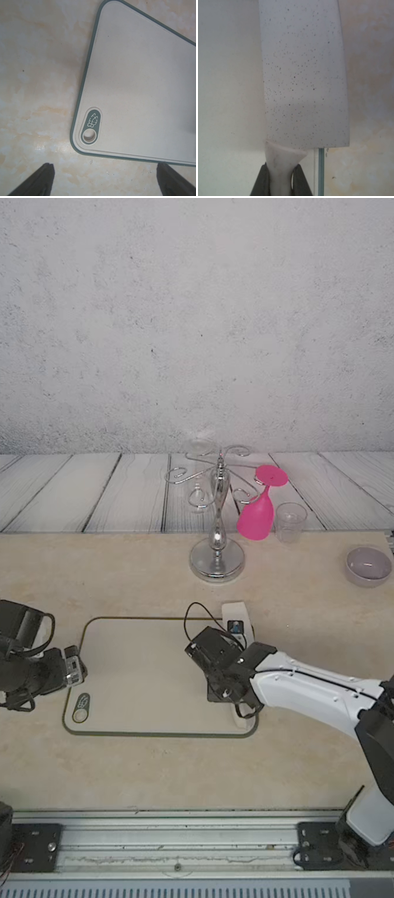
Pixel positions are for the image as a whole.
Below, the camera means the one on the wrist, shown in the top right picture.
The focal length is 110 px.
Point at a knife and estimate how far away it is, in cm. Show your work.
Position in the image: (304, 76)
Endpoints: (264, 98), (347, 94)
Apparent size = √((347 − 264)² + (98 − 94)²) = 83 px
True size ≈ 7.2 cm
Depth = focal length × true size / apparent size = 110 × 7.2 / 83 = 9.5 cm
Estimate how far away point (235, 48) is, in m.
0.143
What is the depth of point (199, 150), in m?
0.141
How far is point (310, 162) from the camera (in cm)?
14.0
